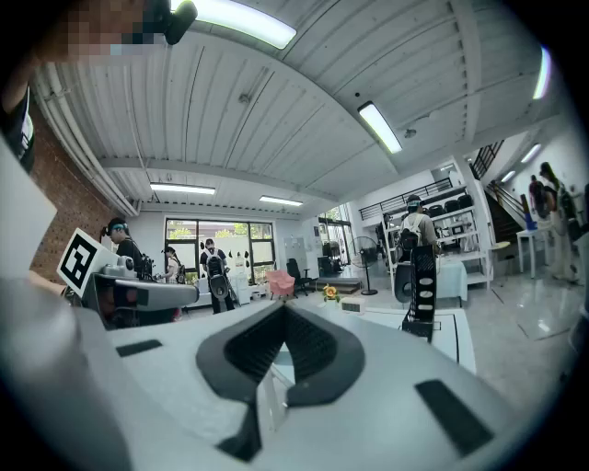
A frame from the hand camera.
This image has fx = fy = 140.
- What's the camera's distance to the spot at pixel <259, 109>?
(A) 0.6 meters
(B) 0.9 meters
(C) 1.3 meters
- C
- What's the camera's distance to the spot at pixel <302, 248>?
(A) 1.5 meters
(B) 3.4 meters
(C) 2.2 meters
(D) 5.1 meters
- D
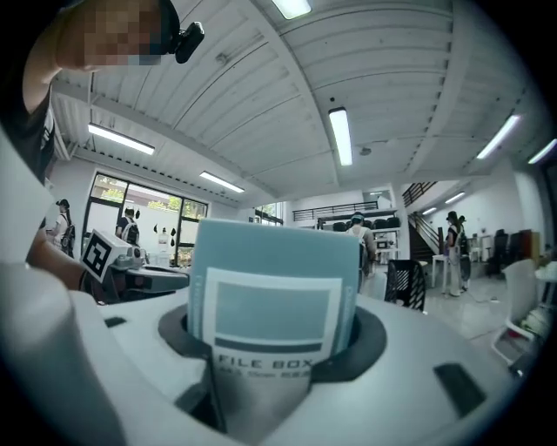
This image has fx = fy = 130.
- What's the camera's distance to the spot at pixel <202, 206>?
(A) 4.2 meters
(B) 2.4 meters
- A
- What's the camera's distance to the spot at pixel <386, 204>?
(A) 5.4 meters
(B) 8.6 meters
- A
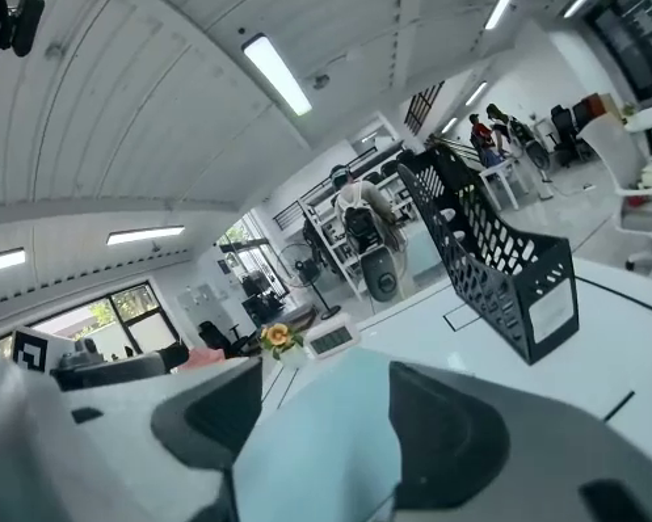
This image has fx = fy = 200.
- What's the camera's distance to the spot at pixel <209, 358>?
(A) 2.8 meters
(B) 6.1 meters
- A
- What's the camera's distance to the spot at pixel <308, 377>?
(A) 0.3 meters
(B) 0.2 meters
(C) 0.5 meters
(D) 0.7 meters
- C
